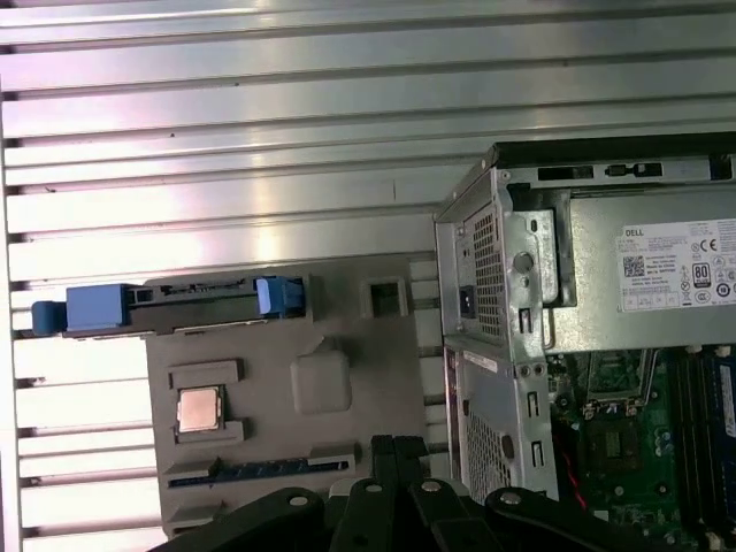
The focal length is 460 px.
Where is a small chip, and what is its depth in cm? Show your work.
Pixel: (200, 405)
Edge pixels: (178, 411), (221, 407)
Size in pixels = √((221 − 178)² + (411 − 407)²) = 43 px
Real size ≈ 3.4 cm
Depth = focal length × real size ÷ size in pixels = 460 × 3.4 ÷ 43 = 36.4 cm
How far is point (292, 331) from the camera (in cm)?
36.8
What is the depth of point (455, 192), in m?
0.29
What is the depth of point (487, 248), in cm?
28.7
